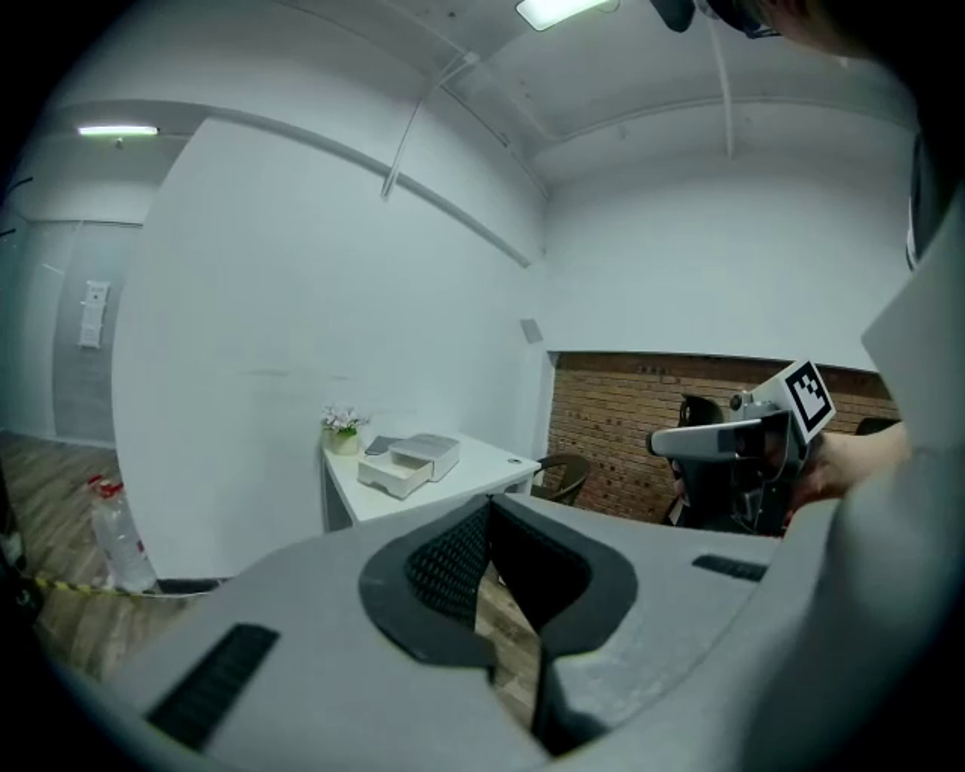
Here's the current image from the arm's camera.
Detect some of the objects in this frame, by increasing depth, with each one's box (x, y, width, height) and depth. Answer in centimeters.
potted flower plant: [321, 406, 47, 49], 75.3 cm
brown chair: [531, 454, 60, 51], 142.9 cm

